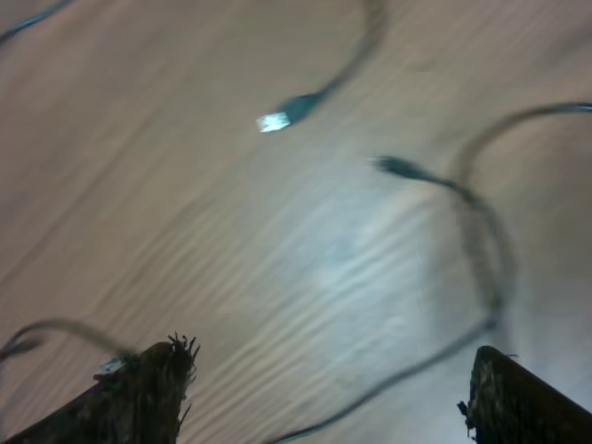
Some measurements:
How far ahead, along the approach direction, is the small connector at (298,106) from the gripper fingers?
approximately 260 millimetres

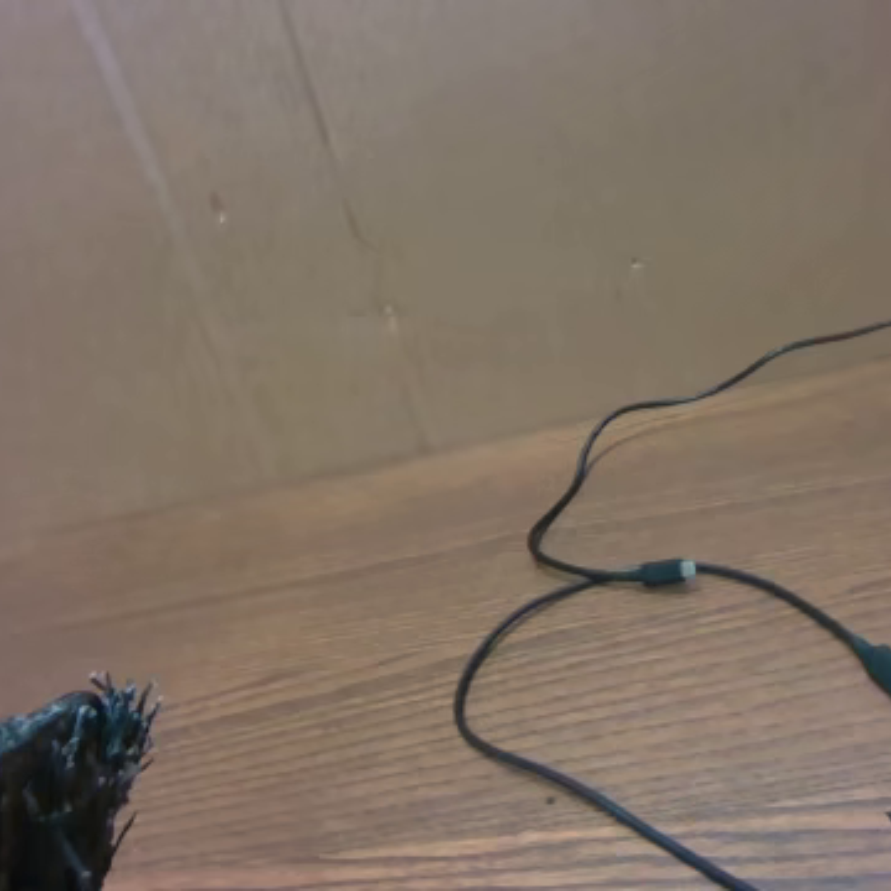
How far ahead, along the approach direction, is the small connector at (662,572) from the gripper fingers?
approximately 282 millimetres

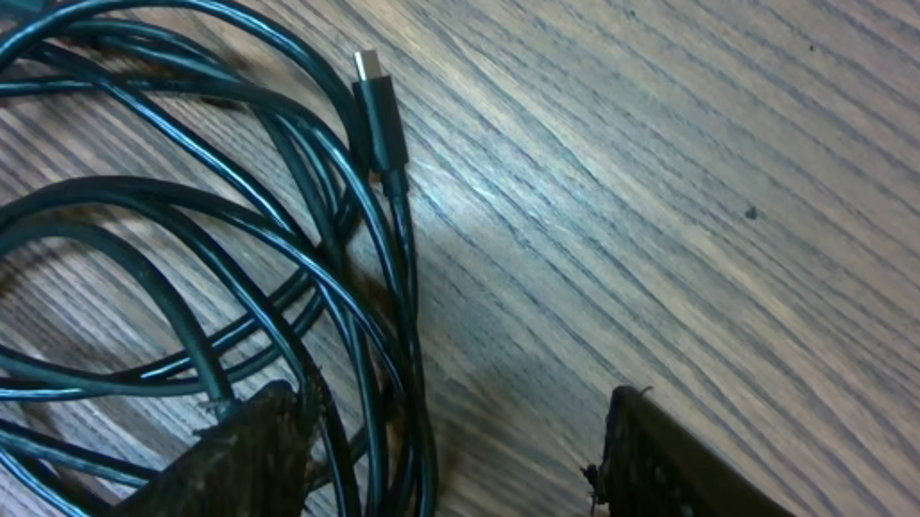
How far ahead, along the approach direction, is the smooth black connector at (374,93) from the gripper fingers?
approximately 78 millimetres

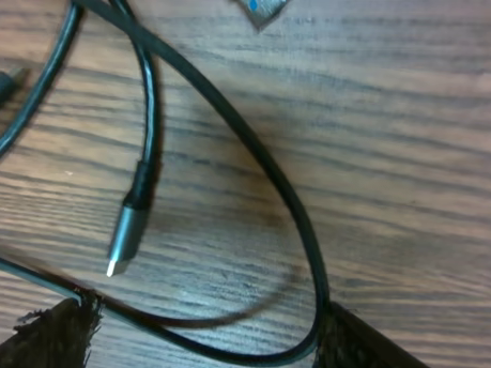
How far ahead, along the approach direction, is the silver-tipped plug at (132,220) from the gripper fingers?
approximately 36 millimetres

